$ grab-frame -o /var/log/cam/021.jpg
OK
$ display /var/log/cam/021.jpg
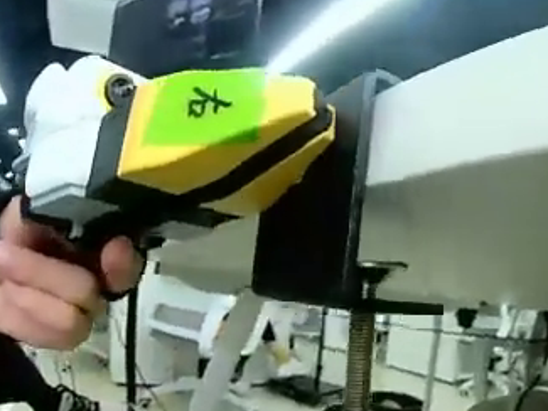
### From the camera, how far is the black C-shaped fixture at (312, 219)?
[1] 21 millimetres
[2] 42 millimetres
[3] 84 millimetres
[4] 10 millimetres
[3] 84 millimetres

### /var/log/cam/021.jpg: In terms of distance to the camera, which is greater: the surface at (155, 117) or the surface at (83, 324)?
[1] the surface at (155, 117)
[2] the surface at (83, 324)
[2] the surface at (83, 324)

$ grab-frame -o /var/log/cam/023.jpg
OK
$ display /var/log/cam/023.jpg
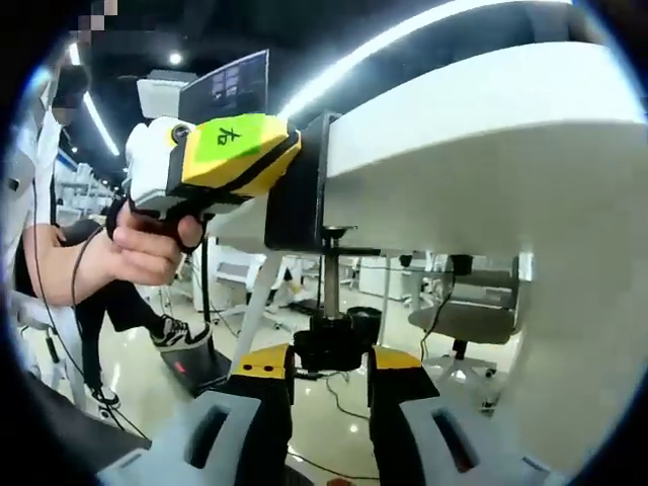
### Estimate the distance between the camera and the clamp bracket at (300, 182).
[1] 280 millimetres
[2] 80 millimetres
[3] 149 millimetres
[2] 80 millimetres

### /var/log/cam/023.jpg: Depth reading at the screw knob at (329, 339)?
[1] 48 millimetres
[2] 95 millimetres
[2] 95 millimetres

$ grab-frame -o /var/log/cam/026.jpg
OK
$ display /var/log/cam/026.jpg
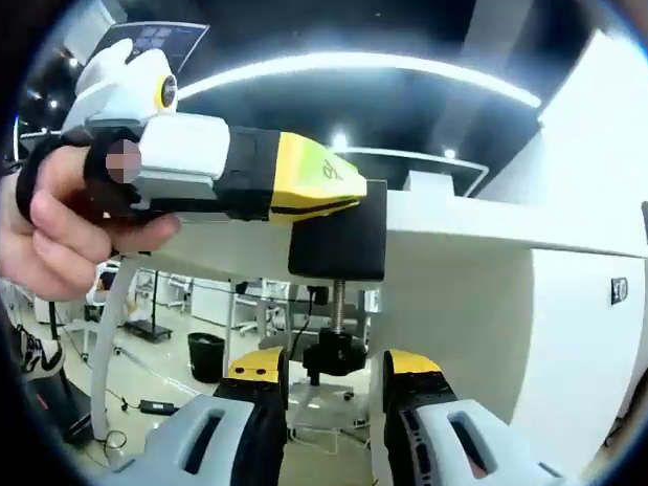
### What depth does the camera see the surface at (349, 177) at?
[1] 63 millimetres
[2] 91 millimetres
[2] 91 millimetres

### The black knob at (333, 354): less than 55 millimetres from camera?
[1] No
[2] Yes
[1] No

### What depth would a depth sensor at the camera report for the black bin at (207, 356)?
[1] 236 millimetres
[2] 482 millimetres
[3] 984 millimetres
[3] 984 millimetres

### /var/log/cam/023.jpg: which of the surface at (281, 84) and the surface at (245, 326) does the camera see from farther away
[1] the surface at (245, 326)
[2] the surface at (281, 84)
[2] the surface at (281, 84)

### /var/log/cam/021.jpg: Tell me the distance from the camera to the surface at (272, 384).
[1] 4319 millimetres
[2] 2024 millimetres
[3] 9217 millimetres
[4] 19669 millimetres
[2] 2024 millimetres

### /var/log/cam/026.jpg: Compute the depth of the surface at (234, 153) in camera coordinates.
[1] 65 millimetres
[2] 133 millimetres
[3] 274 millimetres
[1] 65 millimetres

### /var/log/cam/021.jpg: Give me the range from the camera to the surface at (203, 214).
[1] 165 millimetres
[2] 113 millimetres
[2] 113 millimetres

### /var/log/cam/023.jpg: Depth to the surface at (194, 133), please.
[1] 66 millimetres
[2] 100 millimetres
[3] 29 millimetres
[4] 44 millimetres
[1] 66 millimetres

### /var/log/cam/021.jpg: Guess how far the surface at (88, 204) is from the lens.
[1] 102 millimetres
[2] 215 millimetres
[1] 102 millimetres

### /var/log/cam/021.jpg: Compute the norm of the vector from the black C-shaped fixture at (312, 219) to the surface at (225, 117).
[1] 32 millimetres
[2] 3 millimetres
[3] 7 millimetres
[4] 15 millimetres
[1] 32 millimetres

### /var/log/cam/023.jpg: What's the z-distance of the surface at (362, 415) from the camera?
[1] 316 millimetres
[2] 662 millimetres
[2] 662 millimetres

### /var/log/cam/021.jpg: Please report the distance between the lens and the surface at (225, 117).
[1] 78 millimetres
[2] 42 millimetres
[1] 78 millimetres

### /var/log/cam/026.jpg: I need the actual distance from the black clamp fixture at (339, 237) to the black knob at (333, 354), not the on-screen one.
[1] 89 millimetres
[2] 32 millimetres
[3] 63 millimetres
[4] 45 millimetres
[3] 63 millimetres

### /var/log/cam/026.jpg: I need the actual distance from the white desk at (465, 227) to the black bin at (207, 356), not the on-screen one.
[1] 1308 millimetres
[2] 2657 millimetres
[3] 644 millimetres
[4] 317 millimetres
[1] 1308 millimetres

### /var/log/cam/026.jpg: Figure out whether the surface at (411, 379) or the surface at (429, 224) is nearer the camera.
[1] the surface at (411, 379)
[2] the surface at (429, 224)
[1] the surface at (411, 379)

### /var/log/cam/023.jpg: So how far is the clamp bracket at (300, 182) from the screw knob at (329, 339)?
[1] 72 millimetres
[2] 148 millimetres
[1] 72 millimetres

